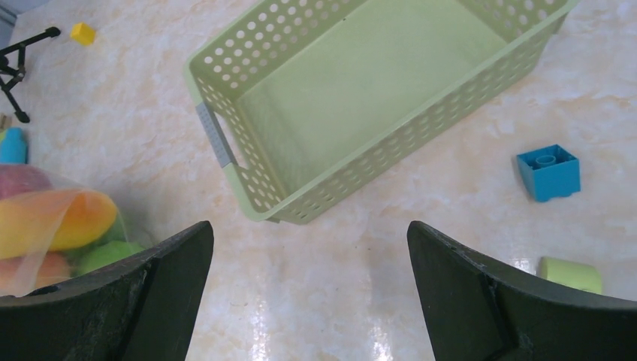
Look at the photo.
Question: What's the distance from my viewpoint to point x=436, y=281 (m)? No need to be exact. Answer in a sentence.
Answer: Point x=436, y=281 sits about 0.11 m away.

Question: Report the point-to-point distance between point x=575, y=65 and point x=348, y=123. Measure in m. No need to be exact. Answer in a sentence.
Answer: They're about 0.21 m apart.

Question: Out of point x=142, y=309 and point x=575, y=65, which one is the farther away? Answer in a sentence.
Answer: Point x=575, y=65, it's more distant.

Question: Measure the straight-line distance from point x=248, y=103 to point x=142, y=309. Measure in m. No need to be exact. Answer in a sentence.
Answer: I get 0.35 m.

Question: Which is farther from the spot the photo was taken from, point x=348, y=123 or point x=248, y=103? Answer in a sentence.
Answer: That's point x=248, y=103.

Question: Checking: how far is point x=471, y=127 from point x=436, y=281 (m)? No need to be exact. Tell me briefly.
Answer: roughly 0.23 m

